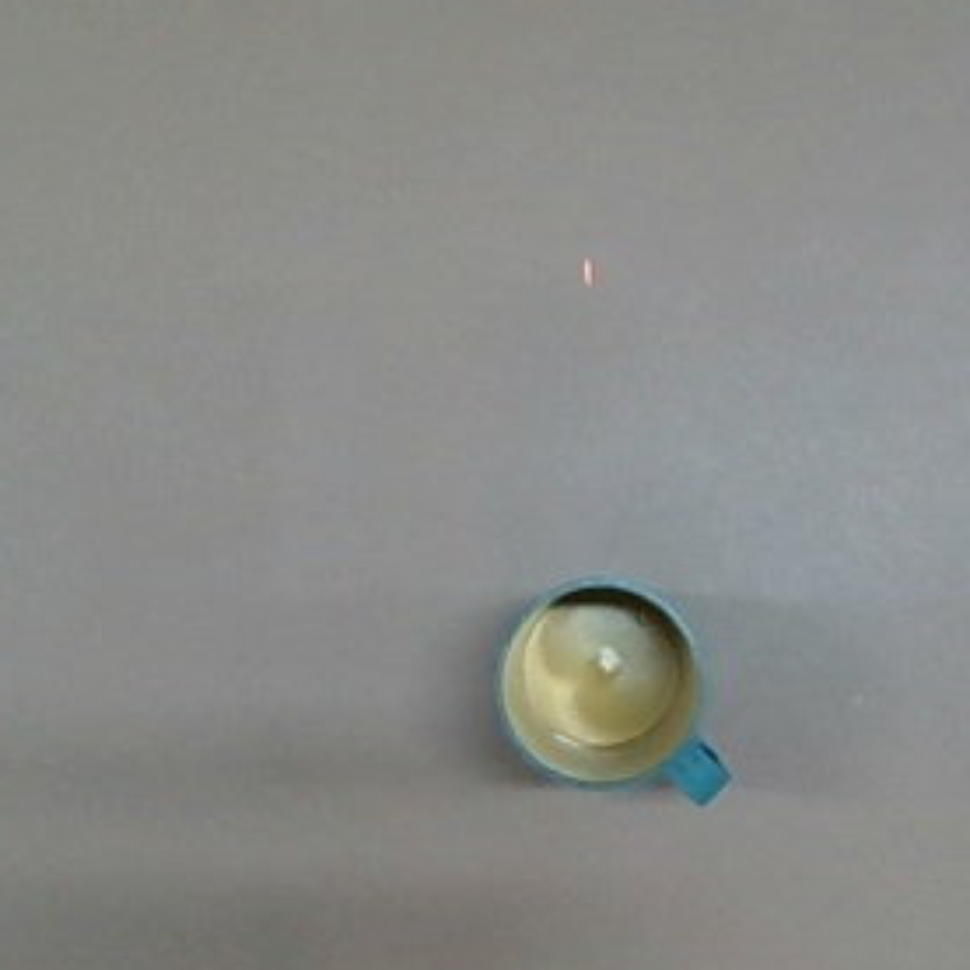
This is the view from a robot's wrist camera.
Before I do anything, I need to know how wide the cup at (x=600, y=684) is.
Best guess: 3.6 inches.
How far are the handle at (x=691, y=765) and the cup at (x=600, y=684) from each other?
Around 2.2 inches, point to point.
What's the depth of the cup at (x=600, y=684) in this frame?
I'd estimate 24.4 inches.
